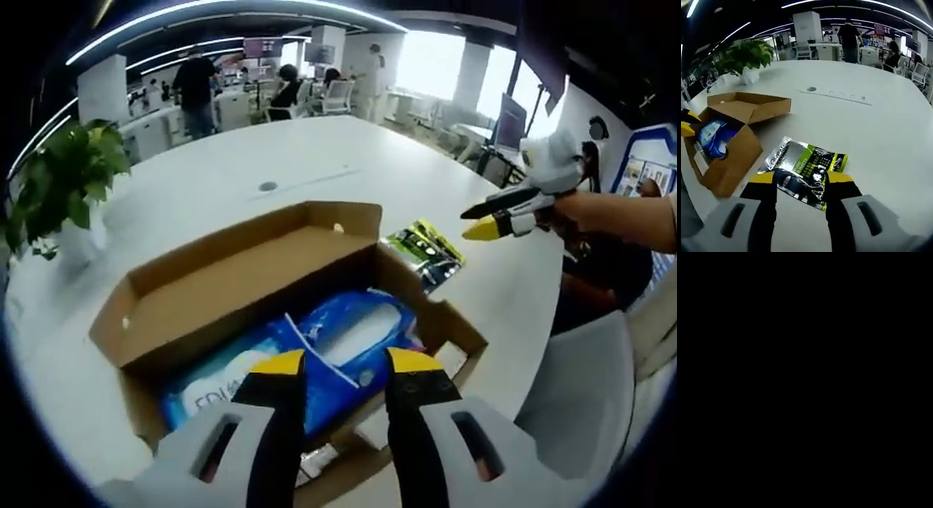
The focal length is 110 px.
Is the gap between the camera and pixel <834, 59> smaller than 490 cm? Return a boolean.

true

From the camera, how far is the box seen at <731, 151> (cm)? Reply in plain English.

Estimated at 16.3 cm.

I need to know: is pixel <768, 128> nearer the camera than the plant seen at <747, 57> is? Return a boolean.

true

Which is nearer in depth, the small round port seen at <812, 89> or the white table seen at <884, 126>? Reply in plain English.

The white table is nearer the lens.

When you look at this photo, can you tell me which of the two, pixel <861, 125> or pixel <822, 79>, is positioned farther away from the camera that took it? Reply in plain English.

Pixel <822, 79> is further.

